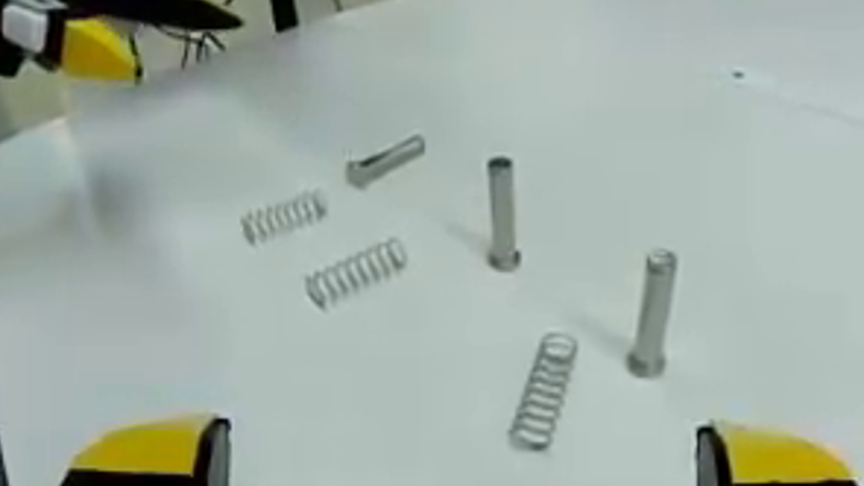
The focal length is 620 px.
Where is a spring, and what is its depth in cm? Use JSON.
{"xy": [376, 264], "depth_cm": 32.0}
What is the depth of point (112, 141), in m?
0.49
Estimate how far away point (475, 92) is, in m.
0.51
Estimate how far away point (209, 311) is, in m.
0.29
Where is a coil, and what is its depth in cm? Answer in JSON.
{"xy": [303, 209], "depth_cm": 37.2}
